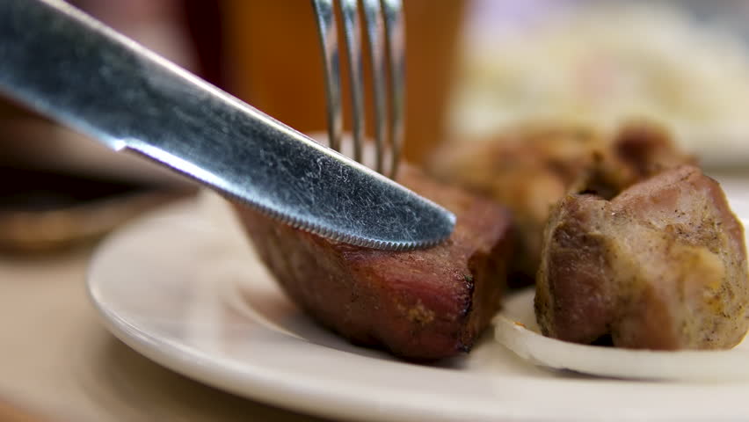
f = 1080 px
Could you estimate how far the browned meat seen at x=398, y=280 is from the camera?
A) 0.132 m B) 0.247 m
B
Does the browned meat seen at x=398, y=280 measure wider than 0.09 m across?
A) No B) Yes
A
